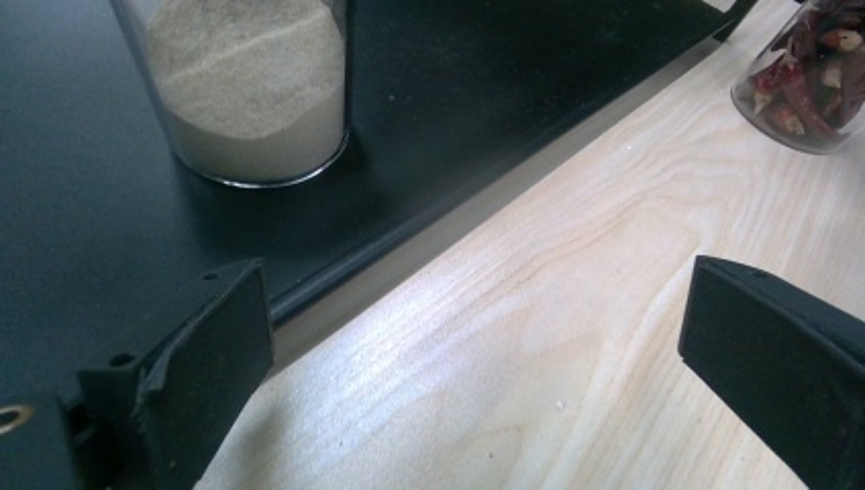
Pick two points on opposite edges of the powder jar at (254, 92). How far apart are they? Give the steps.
Actual size ≈ 4.9 cm
Opposite edges: (158, 92), (343, 92)
Size in the image = 343 - 158 = 185 px
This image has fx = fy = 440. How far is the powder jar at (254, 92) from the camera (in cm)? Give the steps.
Distance from the camera = focal length * actual size / size in the image = 440 * 4.9 / 185 = 11.7 cm
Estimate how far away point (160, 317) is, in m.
0.07
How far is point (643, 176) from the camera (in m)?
0.19
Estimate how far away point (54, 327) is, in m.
0.10
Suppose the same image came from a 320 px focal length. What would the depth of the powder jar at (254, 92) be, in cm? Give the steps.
Distance from the camera = focal length * actual size / size in the image = 320 * 4.9 / 185 = 8.5 cm
